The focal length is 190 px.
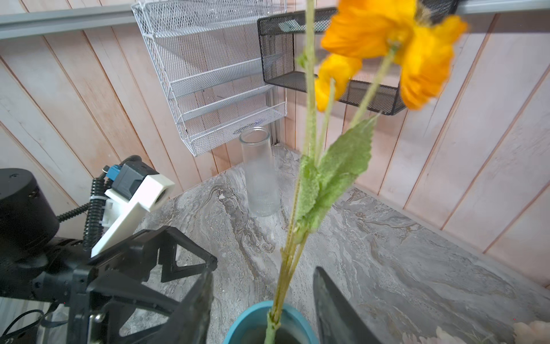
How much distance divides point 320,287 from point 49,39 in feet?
1.960

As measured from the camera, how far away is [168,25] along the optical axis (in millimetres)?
402

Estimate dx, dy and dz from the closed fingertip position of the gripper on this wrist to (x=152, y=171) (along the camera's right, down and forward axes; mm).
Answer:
(-115, -48, 111)

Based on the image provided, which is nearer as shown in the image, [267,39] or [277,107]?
[267,39]

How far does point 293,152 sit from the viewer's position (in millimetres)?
704

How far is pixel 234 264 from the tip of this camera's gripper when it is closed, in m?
0.345

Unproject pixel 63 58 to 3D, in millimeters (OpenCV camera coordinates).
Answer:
(-407, -212, 393)

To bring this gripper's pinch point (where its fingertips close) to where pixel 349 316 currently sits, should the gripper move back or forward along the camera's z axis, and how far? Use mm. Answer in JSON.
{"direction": "back", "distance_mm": 30}

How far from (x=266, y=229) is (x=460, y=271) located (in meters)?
0.369

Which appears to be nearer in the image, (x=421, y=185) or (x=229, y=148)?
(x=421, y=185)

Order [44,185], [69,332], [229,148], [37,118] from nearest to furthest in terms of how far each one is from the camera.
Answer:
[69,332], [37,118], [44,185], [229,148]

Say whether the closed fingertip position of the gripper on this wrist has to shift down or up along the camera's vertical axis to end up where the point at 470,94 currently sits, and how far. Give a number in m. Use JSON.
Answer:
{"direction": "up", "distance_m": 0.166}

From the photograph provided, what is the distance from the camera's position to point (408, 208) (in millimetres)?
473

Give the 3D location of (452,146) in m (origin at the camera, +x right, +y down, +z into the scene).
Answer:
(0.364, -0.039, 0.363)

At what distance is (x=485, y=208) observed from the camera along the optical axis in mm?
357

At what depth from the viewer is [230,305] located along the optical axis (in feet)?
1.145

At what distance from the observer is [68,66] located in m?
0.401

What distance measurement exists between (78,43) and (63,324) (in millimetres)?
517

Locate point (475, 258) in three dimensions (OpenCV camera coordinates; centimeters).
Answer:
(40.0, 15.8, 35.8)

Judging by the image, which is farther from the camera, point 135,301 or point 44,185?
point 44,185

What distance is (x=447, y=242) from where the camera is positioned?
0.387m

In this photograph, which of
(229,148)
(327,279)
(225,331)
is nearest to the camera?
(327,279)

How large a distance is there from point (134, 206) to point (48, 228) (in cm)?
8.4

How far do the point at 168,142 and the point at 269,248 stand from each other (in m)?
0.415

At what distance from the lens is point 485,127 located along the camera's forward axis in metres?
0.320

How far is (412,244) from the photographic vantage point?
1.283ft
